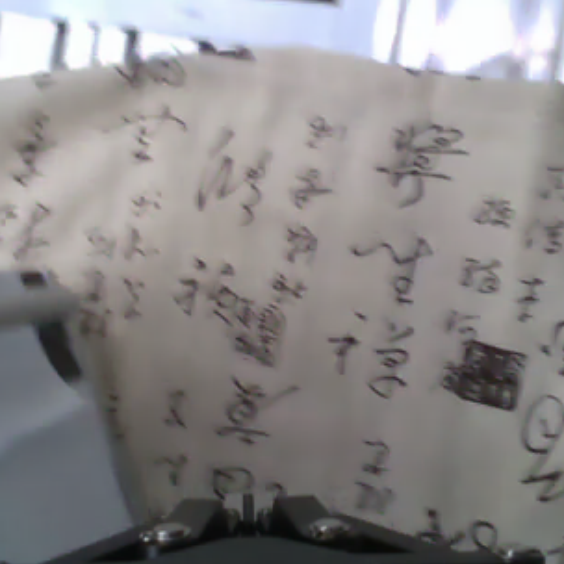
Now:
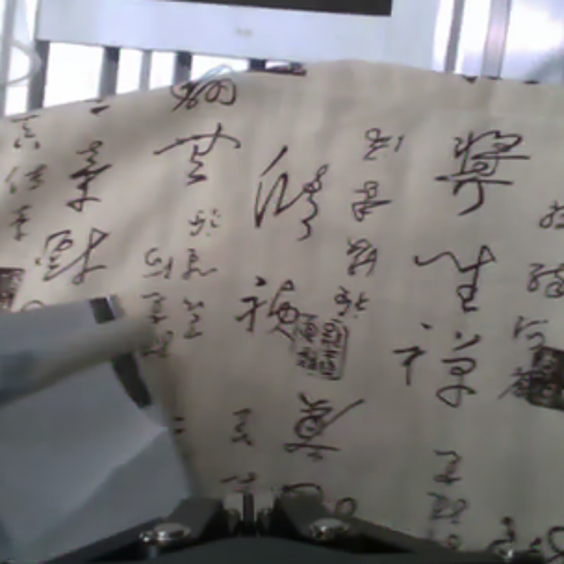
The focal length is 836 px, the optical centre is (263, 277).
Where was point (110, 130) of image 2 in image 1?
[56, 105]
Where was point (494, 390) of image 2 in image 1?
[425, 383]
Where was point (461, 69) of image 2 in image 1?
[403, 60]
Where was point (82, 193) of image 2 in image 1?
[28, 168]
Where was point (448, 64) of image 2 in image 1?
[392, 55]
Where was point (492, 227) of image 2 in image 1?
[429, 220]
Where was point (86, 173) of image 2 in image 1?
[32, 148]
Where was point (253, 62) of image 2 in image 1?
[201, 44]
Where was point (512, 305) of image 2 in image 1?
[446, 299]
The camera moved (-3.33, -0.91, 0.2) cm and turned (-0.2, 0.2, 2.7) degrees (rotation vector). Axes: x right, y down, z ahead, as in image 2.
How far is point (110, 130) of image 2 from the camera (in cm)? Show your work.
Match in image 1: (56, 105)
Lens distortion: small
Corrected for the turn = (56, 105) rotated by (0.2, -0.2, -2.7) degrees = (45, 112)
Parallax in x = 45 − 110 = -65 px
Pixels from centre = 45 − 263 = -218 px
Depth = (focal length × move right − pixels from centre × move ahead) ÷ parallax = (836 × (-3.33) − (-218) × 0.2) ÷ (-65) = (-2783.88 − (-43.6)) ÷ (-65) = -2740.28 ÷ (-65) = 42.2 cm
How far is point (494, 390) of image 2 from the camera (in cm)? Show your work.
Match in image 1: (425, 383)
Lens distortion: small
Corrected for the turn = (425, 383) rotated by (0.2, -0.2, -2.7) degrees = (427, 372)
Parallax in x = 427 − 494 = -67 px
Pixels from centre = 427 − 263 = 164 px
Depth = (focal length × move right − pixels from centre × move ahead) ÷ parallax = (836 × (-3.33) − 164 × 0.2) ÷ (-67) = (-2783.88 − 32.8) ÷ (-67) = -2816.68 ÷ (-67) = 42.0 cm
